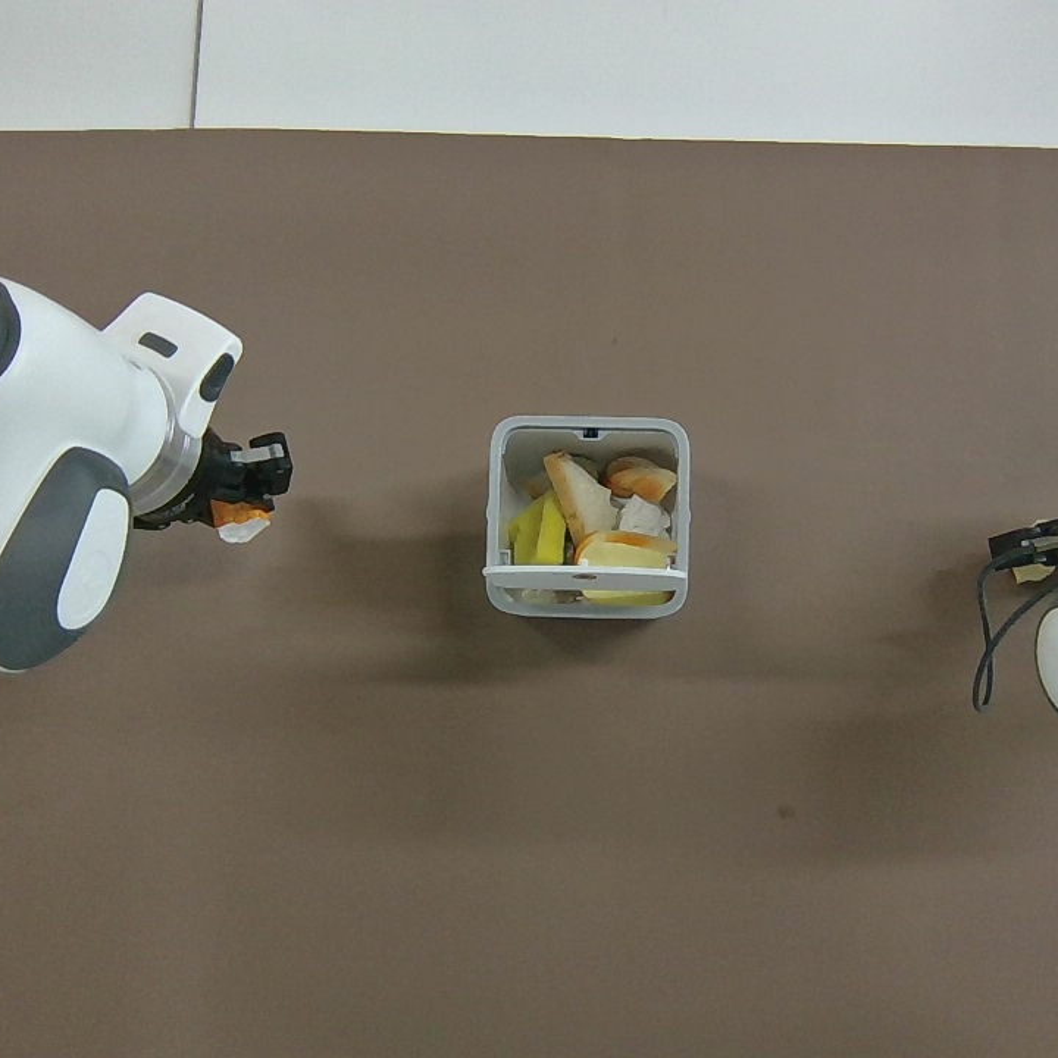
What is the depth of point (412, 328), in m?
0.900
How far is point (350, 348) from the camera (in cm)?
89.8
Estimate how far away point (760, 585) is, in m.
0.876
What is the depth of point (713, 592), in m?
0.875
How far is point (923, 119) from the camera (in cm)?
94.1
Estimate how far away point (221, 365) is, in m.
0.589
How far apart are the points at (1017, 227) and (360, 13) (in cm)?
64.4
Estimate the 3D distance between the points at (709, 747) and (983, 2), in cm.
74.6
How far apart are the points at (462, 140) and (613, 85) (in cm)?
15.1
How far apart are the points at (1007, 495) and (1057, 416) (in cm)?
8.5
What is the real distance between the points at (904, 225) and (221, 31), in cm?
66.2
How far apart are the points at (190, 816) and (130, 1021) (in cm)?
16.6
